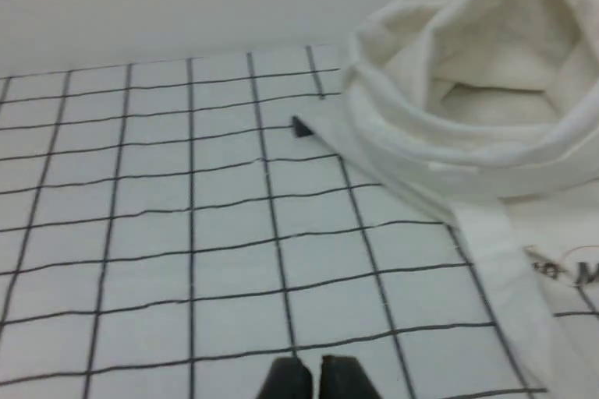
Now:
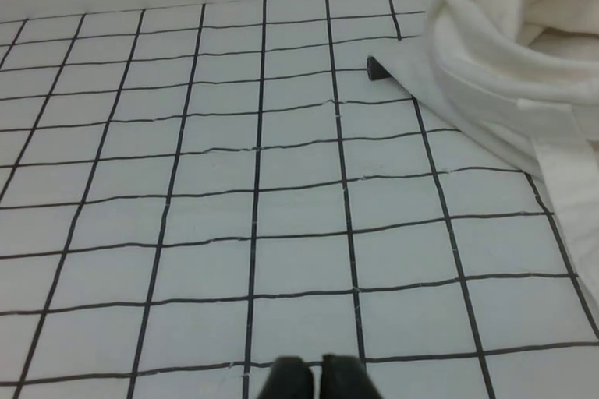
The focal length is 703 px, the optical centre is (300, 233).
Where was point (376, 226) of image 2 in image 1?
[310, 283]
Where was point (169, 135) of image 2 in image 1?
[102, 198]
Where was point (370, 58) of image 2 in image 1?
[294, 117]
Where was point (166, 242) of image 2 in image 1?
[104, 309]
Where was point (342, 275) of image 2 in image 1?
[280, 333]
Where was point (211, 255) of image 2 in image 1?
[151, 320]
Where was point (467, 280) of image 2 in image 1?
[398, 333]
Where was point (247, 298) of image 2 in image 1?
[188, 362]
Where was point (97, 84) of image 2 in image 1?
[26, 149]
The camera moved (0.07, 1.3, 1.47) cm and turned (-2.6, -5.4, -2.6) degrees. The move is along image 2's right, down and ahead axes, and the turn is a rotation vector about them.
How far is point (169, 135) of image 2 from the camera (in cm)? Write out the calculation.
Same point in image 1: (102, 198)
Lens distortion: small
Without the rotation = (102, 198) rotated by (2.6, 5.4, 2.6) degrees = (174, 160)
Parallax in y = 160 − 135 = 25 px
Pixels from centre = 160 − 233 = -73 px
Depth = (focal length × move down − pixels from centre × move ahead) ÷ parallax = (703 × 1.3 − (-73) × 1.47) ÷ 25 = (913.9 − (-107.31)) ÷ 25 = 1021.21 ÷ 25 = 40.8 cm
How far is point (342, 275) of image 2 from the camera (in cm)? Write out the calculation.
Same point in image 1: (280, 333)
Lens distortion: small
Without the rotation = (280, 333) rotated by (2.6, 5.4, 2.6) degrees = (342, 301)
Parallax in y = 301 − 275 = 26 px
Pixels from centre = 301 − 233 = 68 px
Depth = (focal length × move down − pixels from centre × move ahead) ÷ parallax = (703 × 1.3 − 68 × 1.47) ÷ 26 = (913.9 − 99.96) ÷ 26 = 813.94 ÷ 26 = 31.3 cm
